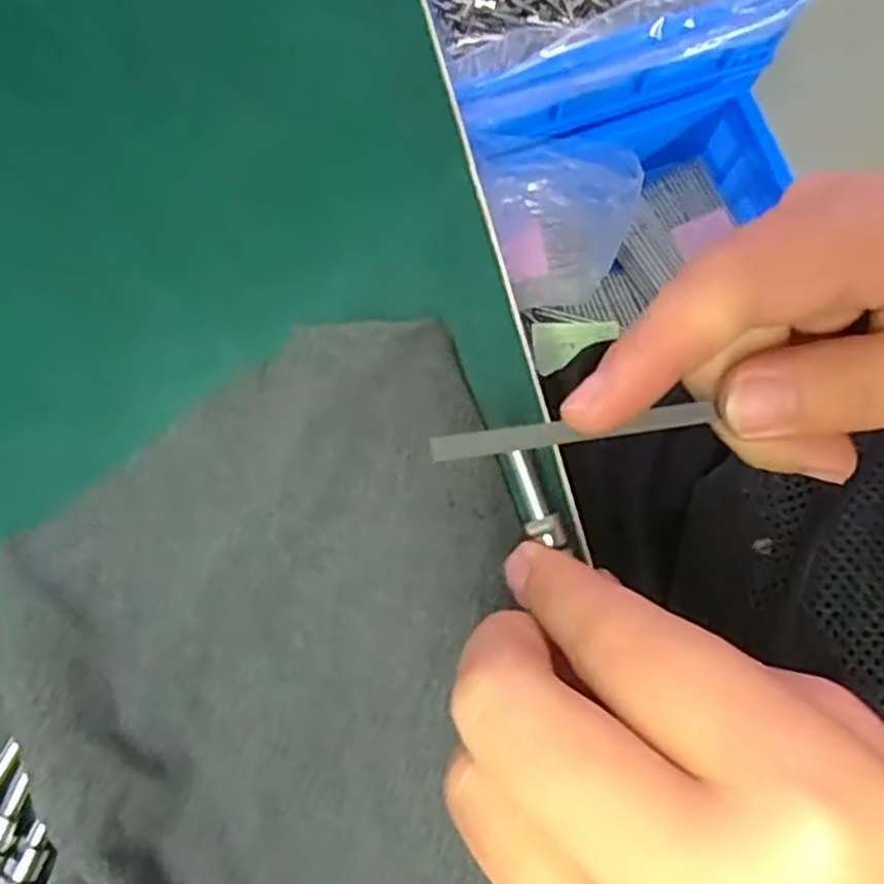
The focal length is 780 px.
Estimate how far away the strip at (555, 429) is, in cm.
16.6
